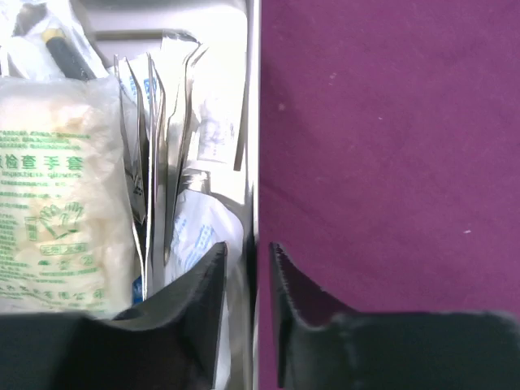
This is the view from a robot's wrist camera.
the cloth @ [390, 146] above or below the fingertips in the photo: above
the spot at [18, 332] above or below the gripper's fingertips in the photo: below
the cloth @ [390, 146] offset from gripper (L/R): right 9.8 centimeters
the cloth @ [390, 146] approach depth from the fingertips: 9.5 centimeters
